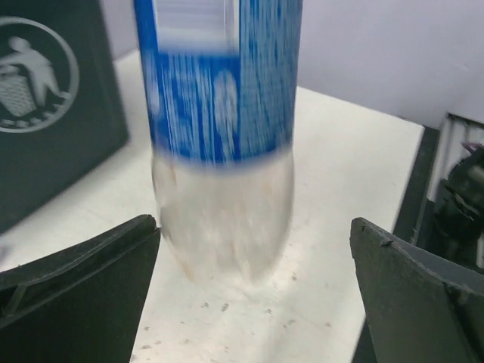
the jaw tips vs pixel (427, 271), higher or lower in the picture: higher
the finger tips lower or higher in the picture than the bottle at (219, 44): lower
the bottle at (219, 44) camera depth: 0.091 m
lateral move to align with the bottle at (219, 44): 0.007 m to the left
